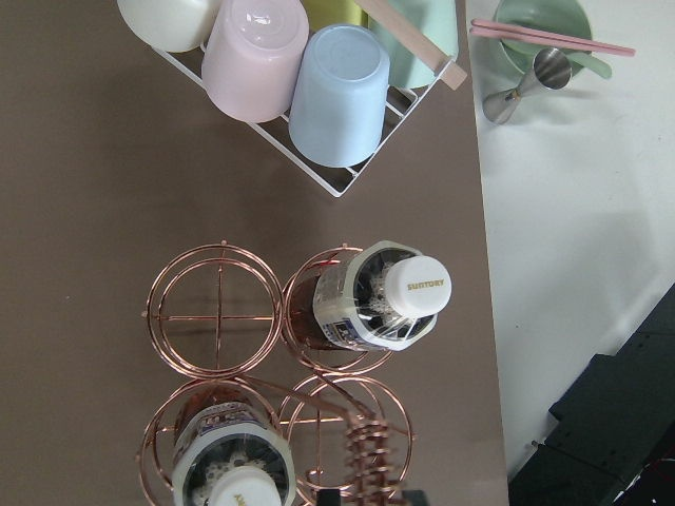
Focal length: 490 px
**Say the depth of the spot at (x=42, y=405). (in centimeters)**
40.7 centimeters or so.

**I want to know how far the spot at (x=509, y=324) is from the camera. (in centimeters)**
60.7 centimeters or so.

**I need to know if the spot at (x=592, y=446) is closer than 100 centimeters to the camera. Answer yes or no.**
yes

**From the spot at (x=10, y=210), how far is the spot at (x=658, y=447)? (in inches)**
The distance is about 24.9 inches.

